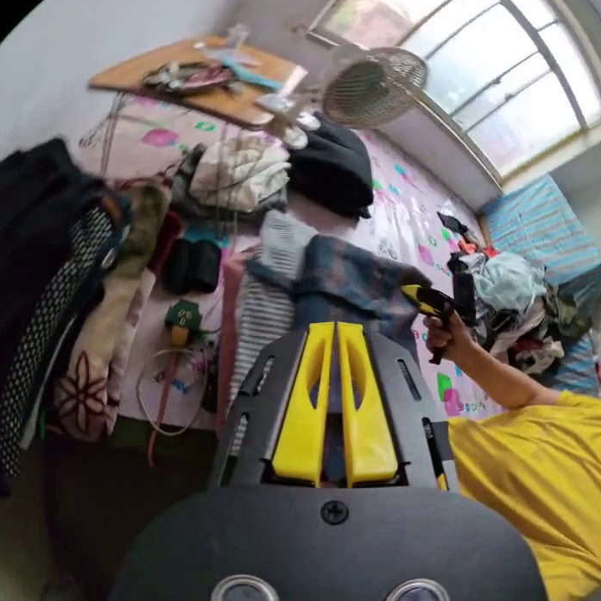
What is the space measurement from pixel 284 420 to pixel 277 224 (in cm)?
44.4

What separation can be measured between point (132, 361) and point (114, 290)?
190 mm

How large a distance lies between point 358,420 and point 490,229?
2.959 metres

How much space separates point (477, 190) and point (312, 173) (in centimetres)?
229.7

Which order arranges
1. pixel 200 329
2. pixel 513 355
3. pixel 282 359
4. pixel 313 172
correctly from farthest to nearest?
1. pixel 513 355
2. pixel 313 172
3. pixel 200 329
4. pixel 282 359

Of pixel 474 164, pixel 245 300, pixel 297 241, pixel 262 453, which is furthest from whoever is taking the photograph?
pixel 474 164

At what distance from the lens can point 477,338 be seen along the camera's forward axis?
1187 millimetres

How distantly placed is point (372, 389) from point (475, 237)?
7.548ft

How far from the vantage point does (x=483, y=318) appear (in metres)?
1.196

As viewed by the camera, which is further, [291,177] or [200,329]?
[291,177]

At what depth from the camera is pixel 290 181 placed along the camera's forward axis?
0.978 metres

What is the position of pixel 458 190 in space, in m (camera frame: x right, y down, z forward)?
(1.679, -1.264, 2.156)

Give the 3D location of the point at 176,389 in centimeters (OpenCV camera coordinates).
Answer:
(-31.3, 20.9, 53.6)

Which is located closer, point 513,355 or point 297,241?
point 297,241

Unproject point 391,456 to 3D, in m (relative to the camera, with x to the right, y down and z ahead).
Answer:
(0.026, 0.045, 0.057)

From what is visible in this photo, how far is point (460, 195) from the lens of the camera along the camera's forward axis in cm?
219.9

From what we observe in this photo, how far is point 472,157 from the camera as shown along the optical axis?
1.809 meters

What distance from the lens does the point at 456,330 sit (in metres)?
0.399

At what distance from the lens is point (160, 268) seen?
24.28 inches

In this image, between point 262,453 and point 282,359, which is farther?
point 282,359

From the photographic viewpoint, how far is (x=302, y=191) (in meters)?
1.022

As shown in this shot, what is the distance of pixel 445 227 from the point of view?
1624 mm

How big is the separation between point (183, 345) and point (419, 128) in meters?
2.487
